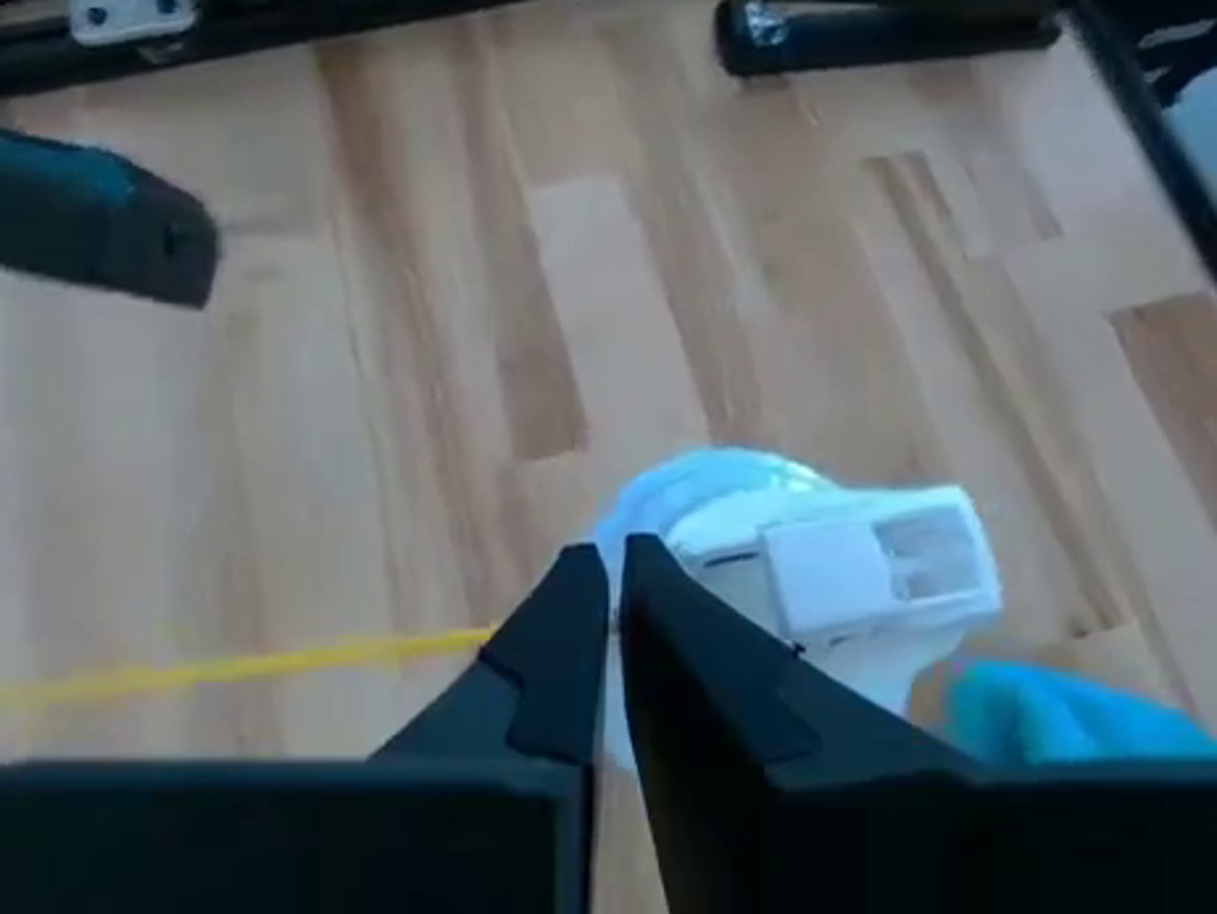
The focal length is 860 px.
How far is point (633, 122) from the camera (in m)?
0.375
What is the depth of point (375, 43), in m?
0.385
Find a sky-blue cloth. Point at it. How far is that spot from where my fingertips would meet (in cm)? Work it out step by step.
Where the fingertips would meet: at (617, 596), depth ≈ 11.0 cm
Sky-blue cloth: at (1033, 715), depth ≈ 28.4 cm
Ahead = object depth - fingertip depth = 28.4 - 11.0 = 17.4 cm
Right of the fingertips ≈ 15.6 cm
Down from the fingertips ≈ 7.1 cm
Distance = √(ahead² + right² + down²) = √(17.4² + 15.6² + 7.1²) = 24.4 cm
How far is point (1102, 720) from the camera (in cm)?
28.4
